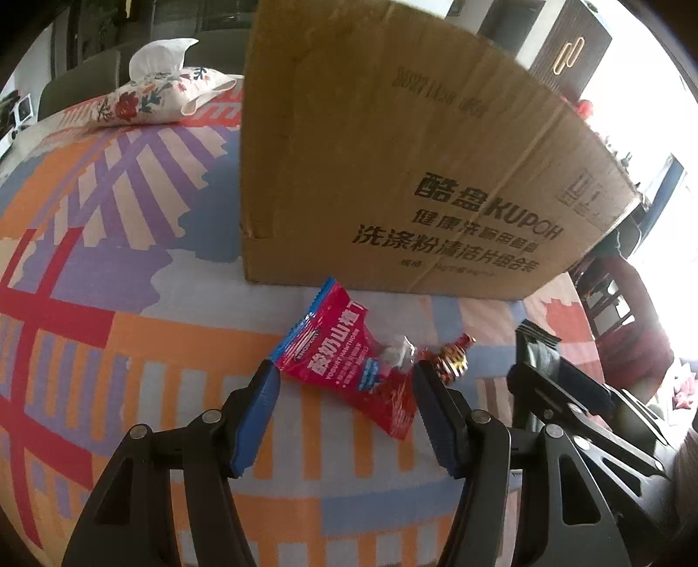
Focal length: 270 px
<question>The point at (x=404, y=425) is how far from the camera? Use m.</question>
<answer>0.118m</answer>
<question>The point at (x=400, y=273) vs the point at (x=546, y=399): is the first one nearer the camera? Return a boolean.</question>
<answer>false</answer>
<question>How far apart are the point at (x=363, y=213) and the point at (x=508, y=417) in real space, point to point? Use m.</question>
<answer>0.165m</answer>
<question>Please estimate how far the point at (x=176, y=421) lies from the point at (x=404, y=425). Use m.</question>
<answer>0.113m</answer>
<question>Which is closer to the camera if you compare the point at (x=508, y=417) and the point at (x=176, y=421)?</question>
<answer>the point at (x=176, y=421)</answer>
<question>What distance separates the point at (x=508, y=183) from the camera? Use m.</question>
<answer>0.091m</answer>
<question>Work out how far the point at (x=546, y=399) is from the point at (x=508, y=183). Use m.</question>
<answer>0.098m</answer>
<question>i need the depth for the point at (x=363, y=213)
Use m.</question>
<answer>0.106m</answer>
